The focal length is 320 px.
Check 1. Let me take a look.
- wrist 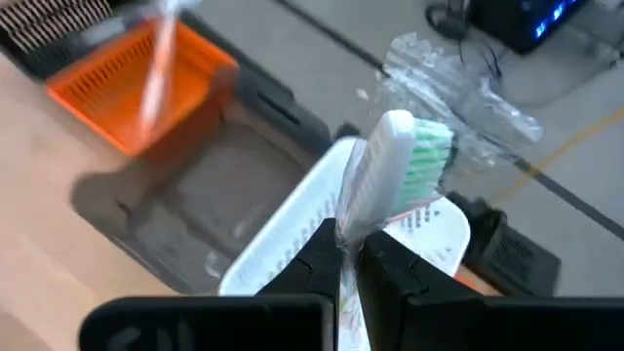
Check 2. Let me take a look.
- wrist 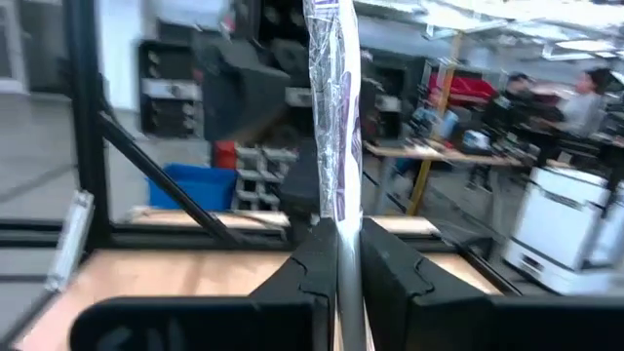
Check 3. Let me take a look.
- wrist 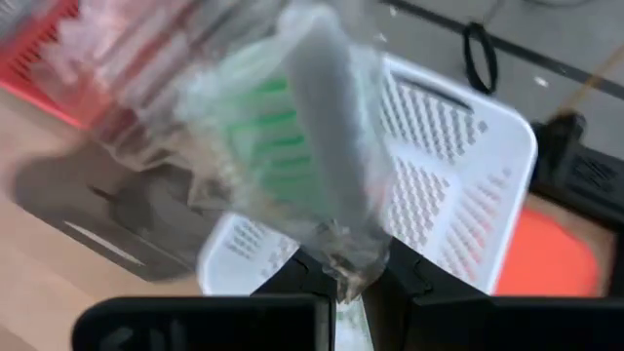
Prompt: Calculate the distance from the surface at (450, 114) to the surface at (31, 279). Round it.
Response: ~14 inches

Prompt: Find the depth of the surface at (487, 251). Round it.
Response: ~8 inches

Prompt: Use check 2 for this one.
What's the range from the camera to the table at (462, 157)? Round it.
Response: ~96 inches

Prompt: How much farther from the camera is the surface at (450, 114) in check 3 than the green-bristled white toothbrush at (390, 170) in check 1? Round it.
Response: 6 inches

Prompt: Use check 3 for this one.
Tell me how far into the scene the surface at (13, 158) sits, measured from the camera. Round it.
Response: ~11 inches

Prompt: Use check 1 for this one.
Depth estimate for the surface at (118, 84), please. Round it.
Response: ~14 inches

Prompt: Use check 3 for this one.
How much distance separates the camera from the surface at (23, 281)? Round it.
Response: ~10 inches

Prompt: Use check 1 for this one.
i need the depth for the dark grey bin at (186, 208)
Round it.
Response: ~13 inches

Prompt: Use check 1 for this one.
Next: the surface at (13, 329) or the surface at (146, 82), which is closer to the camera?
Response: The surface at (13, 329)

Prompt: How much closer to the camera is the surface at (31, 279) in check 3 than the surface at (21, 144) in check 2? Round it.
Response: 129 inches

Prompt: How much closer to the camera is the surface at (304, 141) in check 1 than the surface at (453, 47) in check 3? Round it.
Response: 41 inches

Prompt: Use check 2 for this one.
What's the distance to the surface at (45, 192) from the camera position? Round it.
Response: ~104 inches

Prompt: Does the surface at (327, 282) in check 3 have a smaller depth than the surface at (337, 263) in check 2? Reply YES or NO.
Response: YES

